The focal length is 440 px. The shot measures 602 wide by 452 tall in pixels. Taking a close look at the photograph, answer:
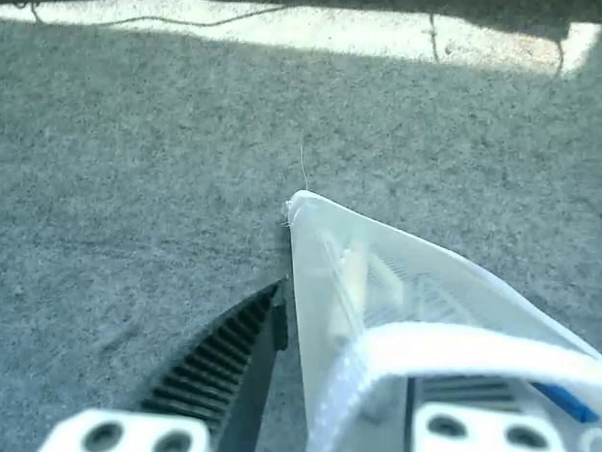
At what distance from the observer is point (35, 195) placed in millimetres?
306

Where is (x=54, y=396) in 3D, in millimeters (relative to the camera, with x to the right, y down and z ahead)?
(-150, 103, 267)

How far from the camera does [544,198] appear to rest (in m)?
0.30

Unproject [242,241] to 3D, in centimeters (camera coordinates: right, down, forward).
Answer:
(-3.9, 1.0, 29.4)

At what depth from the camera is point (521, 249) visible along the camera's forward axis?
290 mm

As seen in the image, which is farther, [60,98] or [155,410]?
[60,98]

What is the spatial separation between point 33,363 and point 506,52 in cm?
39.3

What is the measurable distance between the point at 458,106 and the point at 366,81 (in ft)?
0.23

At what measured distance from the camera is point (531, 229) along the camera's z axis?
29.4 cm

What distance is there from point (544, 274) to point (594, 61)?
0.18m

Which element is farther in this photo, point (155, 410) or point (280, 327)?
point (280, 327)

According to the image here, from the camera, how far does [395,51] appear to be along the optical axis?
0.34m

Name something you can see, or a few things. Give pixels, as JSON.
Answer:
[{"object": "pouch", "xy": [378, 286]}]

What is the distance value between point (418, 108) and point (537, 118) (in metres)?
0.09

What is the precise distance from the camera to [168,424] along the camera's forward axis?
0.07 metres

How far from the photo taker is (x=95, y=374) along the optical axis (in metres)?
0.27

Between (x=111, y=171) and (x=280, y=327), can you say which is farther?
(x=111, y=171)

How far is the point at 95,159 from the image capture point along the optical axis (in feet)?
1.03
